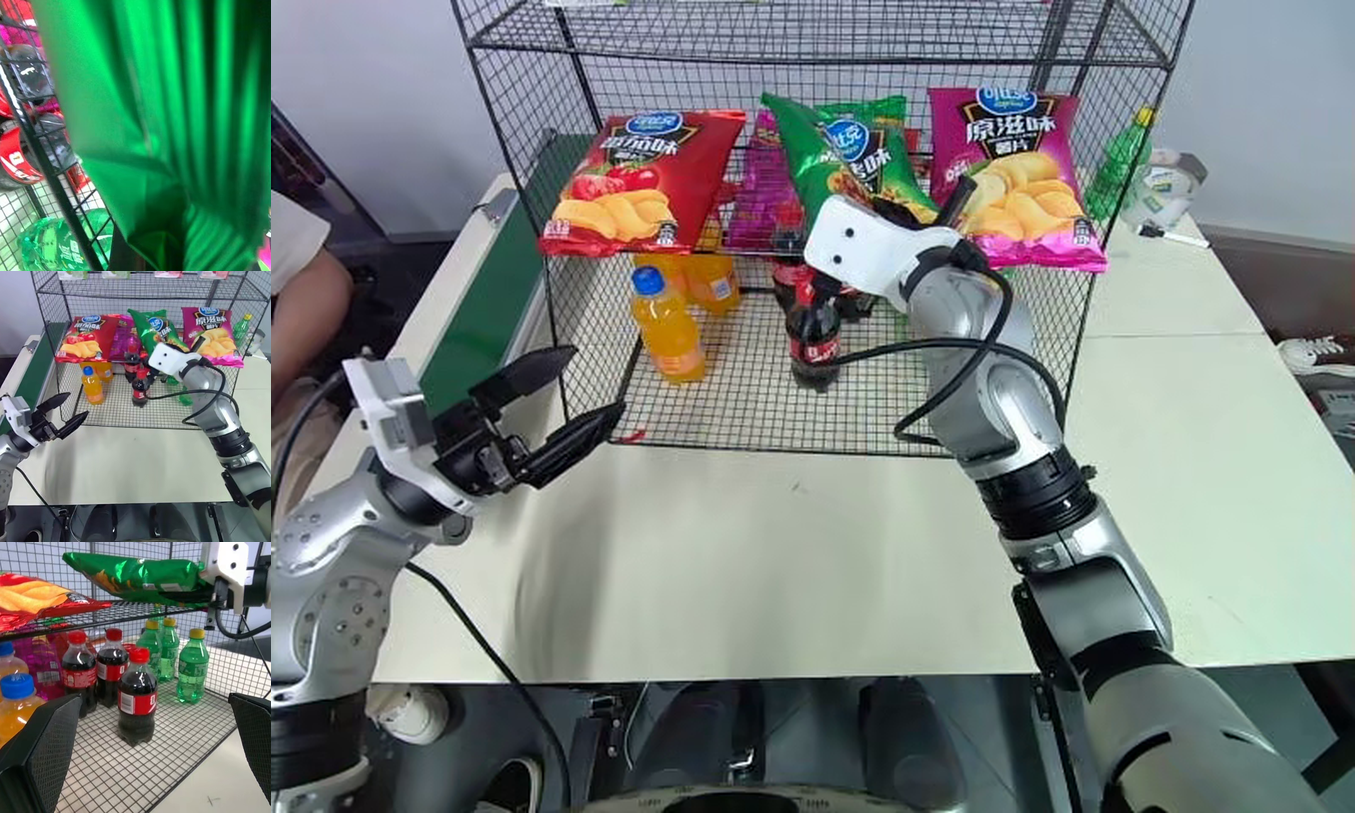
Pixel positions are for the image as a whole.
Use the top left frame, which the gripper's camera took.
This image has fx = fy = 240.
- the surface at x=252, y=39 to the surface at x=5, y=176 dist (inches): 9.3
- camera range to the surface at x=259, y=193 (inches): 2.5
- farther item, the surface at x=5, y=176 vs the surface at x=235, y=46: surface at x=5, y=176
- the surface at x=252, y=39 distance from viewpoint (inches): 2.5
